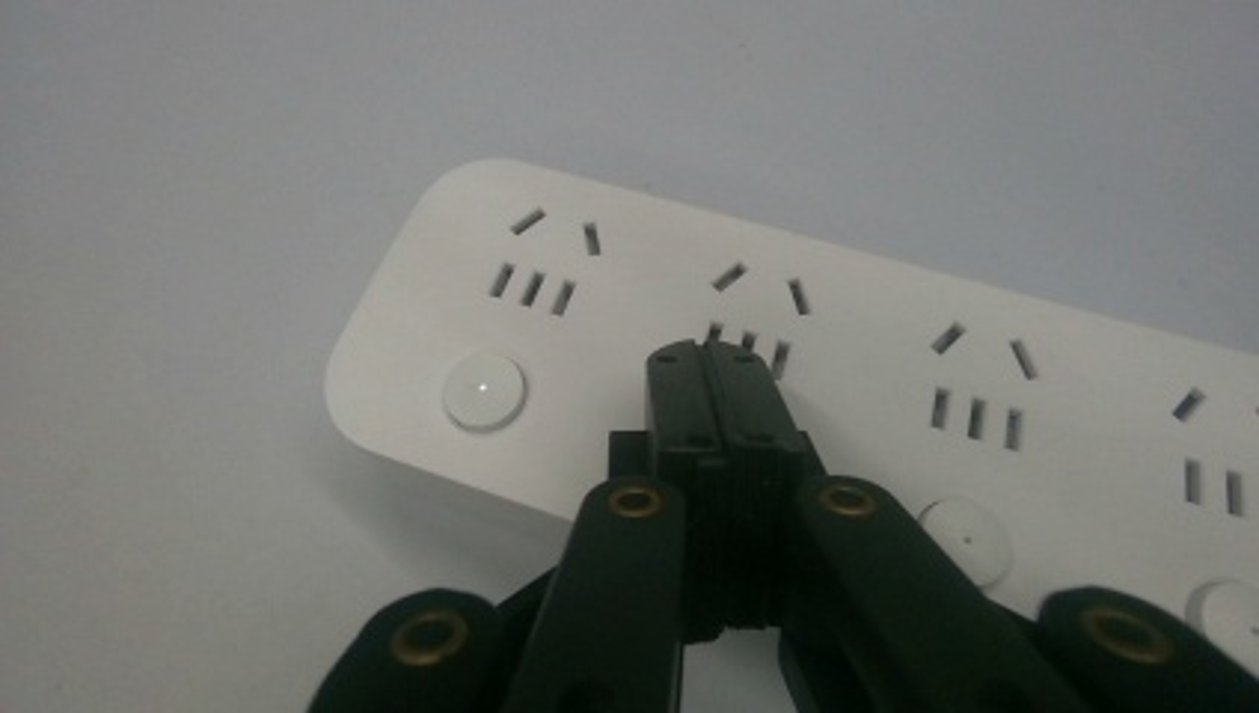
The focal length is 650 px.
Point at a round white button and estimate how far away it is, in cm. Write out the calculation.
Position in the image: (488, 393)
Endpoints: (443, 393), (524, 393)
Span in pixels = 524 - 443 = 81 px
Actual span ≈ 1.4 cm
Distance = focal length × actual span / span in pixels = 650 × 1.4 / 81 = 11.2 cm
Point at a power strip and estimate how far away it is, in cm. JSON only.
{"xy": [625, 298], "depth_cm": 12.3}
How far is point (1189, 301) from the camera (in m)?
0.155
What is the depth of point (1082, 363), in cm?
11.6
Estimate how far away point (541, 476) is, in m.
0.109
